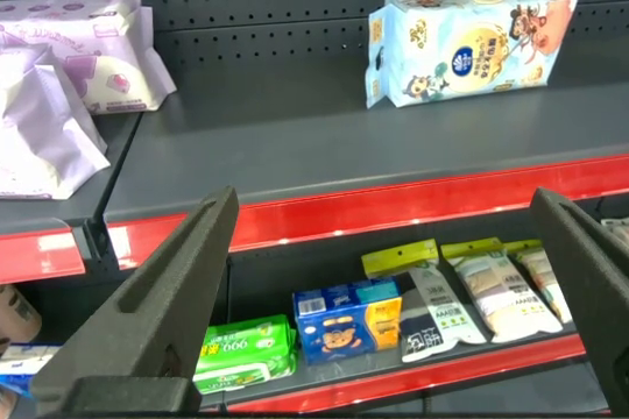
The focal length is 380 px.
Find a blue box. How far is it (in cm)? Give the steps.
Position in the image: (347, 314)
Endpoints: (298, 329), (399, 311)
Apparent size = sqrt((399 - 298)^2 + (329 - 311)^2) = 103 px
True size: about 15.7 cm
Depth = focal length * true size / apparent size = 380 * 15.7 / 103 = 57.9 cm
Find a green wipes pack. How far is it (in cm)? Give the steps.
Position in the image: (248, 350)
Endpoints: (238, 323), (249, 385)
Apparent size = sqrt((249 - 238)^2 + (385 - 323)^2) = 63 px
True size: about 9.9 cm
Depth = focal length * true size / apparent size = 380 * 9.9 / 63 = 59.7 cm
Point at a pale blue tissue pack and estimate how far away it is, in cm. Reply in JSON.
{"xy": [456, 48], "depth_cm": 40.9}
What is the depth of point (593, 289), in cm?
9.6
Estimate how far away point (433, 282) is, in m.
0.728
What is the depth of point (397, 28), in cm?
39.2
